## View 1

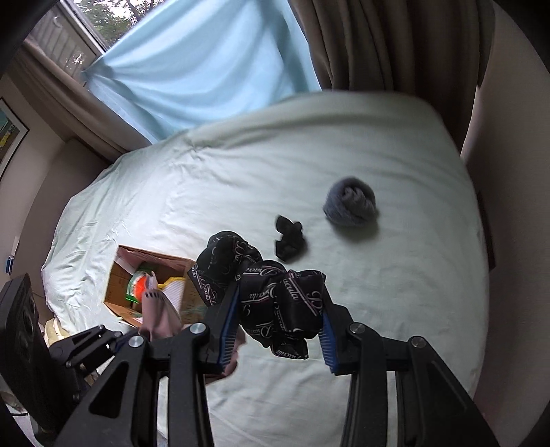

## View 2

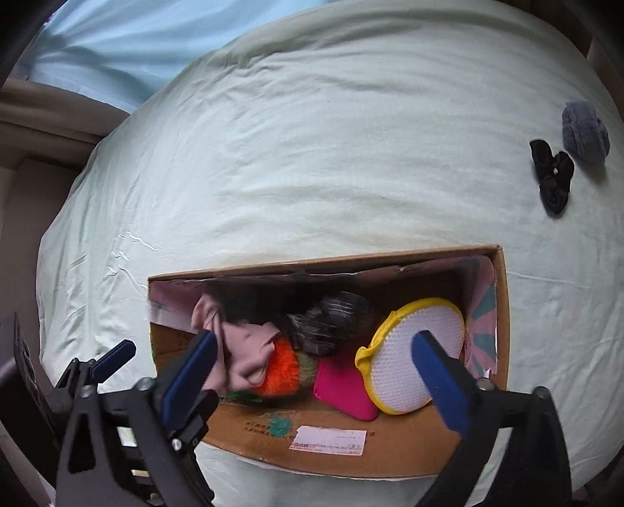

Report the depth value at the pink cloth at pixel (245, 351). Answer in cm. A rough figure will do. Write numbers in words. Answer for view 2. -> Nineteen centimetres
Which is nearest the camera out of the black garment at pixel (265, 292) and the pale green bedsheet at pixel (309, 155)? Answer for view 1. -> The black garment
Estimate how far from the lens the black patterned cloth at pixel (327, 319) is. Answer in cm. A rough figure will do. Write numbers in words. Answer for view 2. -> Eighteen centimetres
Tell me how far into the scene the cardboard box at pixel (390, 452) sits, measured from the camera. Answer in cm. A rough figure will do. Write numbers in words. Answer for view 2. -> Fourteen centimetres
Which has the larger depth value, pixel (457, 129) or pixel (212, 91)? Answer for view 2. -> Pixel (212, 91)
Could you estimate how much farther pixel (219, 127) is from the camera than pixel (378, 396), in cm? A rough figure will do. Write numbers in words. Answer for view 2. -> Seventeen centimetres
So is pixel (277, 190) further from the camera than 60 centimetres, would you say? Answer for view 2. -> No
